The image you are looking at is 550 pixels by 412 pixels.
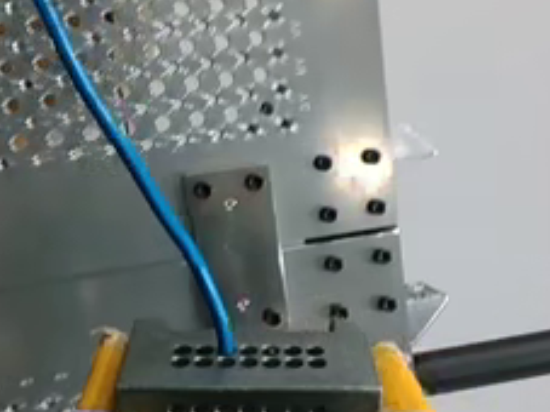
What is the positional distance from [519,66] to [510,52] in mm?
11

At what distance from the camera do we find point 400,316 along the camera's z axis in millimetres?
452

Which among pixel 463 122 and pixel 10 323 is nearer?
pixel 10 323

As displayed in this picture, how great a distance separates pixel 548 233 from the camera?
514mm

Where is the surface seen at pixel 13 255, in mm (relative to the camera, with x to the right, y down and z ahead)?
(-149, 28, 408)

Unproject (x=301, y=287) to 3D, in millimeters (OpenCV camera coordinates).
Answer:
(16, 49, 439)

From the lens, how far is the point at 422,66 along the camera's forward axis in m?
0.452

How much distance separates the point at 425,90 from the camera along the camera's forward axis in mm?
454

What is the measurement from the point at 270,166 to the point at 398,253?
0.096m

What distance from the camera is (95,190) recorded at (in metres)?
0.414

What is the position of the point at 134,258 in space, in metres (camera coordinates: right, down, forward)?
(-0.082, 0.030, 0.421)

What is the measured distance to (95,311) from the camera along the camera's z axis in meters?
0.420

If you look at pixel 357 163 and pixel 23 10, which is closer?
pixel 23 10

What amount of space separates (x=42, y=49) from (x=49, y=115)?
35mm

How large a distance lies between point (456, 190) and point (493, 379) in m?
0.132

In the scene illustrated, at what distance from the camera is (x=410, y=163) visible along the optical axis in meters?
0.476

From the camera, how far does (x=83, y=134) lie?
41.0 cm

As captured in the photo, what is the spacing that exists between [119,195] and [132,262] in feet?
0.132

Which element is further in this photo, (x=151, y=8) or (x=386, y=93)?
(x=386, y=93)

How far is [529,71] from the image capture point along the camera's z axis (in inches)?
18.25

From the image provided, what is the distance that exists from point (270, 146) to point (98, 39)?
11.3 centimetres
